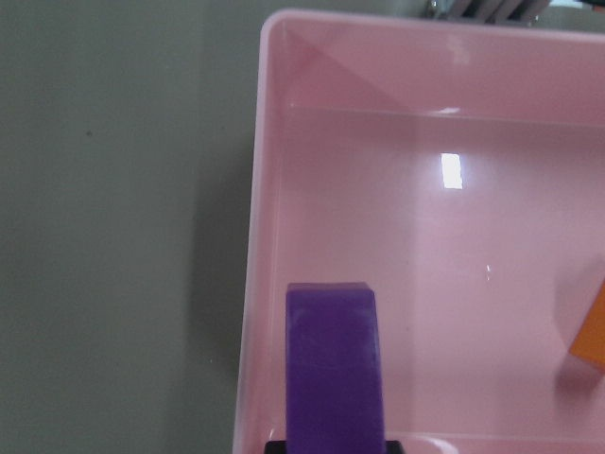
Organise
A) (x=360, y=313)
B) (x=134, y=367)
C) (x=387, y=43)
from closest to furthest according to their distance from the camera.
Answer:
(x=360, y=313), (x=387, y=43), (x=134, y=367)

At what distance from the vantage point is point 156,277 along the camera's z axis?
1.014 ft

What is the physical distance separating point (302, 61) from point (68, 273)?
8.54 inches

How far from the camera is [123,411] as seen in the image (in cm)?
29.9

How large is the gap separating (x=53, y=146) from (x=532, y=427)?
391 mm

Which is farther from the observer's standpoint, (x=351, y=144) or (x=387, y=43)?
(x=351, y=144)

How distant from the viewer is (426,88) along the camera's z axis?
0.975 ft

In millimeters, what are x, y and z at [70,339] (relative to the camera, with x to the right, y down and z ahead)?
(-161, 76, 304)

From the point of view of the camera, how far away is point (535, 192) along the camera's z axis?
316 mm

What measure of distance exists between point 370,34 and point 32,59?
25.2 cm

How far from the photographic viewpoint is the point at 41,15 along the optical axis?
33.0 cm

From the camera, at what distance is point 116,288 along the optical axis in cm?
30.8

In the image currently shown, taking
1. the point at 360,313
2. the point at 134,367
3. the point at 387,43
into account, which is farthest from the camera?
the point at 134,367

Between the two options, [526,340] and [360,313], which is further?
[526,340]

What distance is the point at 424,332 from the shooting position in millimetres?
305

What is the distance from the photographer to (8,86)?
1.061 ft

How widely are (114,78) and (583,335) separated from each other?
38.2cm

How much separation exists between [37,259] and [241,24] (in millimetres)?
226

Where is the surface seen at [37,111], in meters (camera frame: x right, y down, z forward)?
(-0.195, -0.087, 0.321)

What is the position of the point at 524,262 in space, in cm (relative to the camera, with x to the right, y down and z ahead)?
(15.6, 2.3, 31.1)

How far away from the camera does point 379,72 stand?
0.28 m

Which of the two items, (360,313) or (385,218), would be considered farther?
(385,218)

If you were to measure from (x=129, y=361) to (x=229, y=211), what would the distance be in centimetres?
12.4
